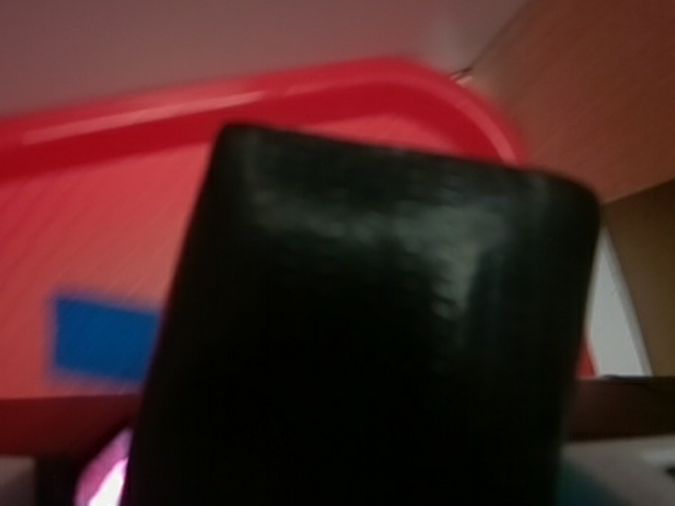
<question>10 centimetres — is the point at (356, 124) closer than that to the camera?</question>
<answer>no</answer>
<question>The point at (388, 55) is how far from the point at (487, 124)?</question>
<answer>4.9 centimetres</answer>
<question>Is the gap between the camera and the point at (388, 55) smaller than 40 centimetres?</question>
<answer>yes</answer>
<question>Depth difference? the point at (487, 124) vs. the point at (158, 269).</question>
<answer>3.3 centimetres</answer>
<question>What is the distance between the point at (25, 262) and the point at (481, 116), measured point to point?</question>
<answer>18.5 centimetres</answer>
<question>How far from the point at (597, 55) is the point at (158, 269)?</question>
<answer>16.8 centimetres</answer>
